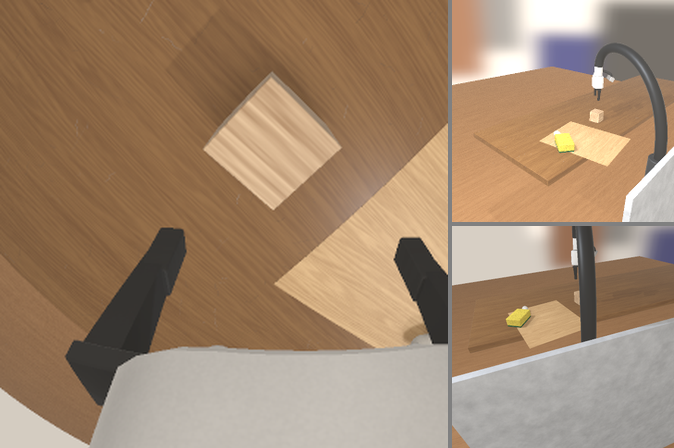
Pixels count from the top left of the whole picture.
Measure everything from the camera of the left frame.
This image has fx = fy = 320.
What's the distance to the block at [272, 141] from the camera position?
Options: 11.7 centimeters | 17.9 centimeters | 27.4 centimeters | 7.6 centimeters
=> 17.9 centimeters
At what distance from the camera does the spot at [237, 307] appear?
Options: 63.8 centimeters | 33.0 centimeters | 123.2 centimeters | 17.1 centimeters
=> 33.0 centimeters
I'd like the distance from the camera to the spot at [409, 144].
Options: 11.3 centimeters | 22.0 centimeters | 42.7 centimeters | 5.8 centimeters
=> 22.0 centimeters
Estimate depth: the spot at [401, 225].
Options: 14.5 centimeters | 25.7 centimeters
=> 25.7 centimeters
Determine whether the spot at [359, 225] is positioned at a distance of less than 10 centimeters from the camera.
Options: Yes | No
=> No
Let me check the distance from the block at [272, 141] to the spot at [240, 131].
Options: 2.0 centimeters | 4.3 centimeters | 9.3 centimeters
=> 2.0 centimeters
